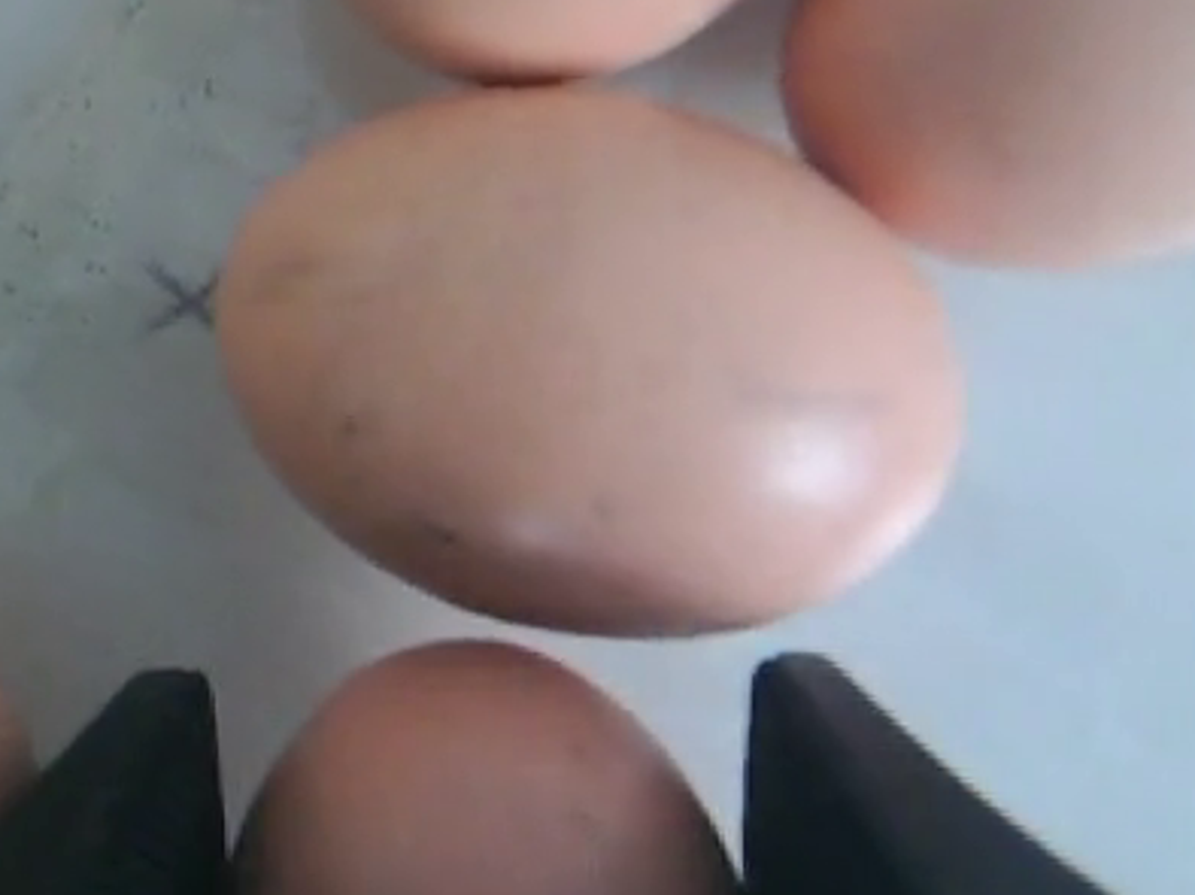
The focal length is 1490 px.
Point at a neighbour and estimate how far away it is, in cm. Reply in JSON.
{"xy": [586, 362], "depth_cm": 10.5}
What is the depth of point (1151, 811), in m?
0.156
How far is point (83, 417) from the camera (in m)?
0.142
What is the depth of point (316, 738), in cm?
11.2
